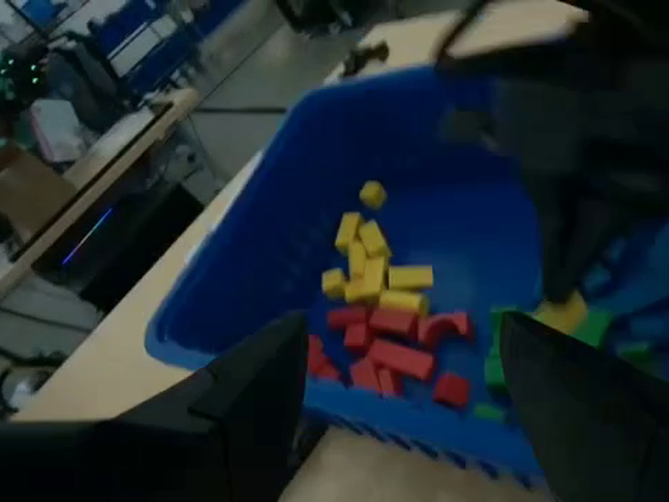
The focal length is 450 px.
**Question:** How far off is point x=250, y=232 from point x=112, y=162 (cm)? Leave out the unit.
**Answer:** 183.6

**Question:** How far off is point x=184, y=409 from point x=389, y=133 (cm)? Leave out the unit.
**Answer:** 64.6

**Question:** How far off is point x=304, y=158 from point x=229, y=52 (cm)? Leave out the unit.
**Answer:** 471.5

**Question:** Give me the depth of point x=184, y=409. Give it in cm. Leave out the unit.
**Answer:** 6.3

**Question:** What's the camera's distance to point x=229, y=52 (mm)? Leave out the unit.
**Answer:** 4838

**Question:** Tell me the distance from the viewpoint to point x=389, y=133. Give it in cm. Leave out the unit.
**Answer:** 66.9

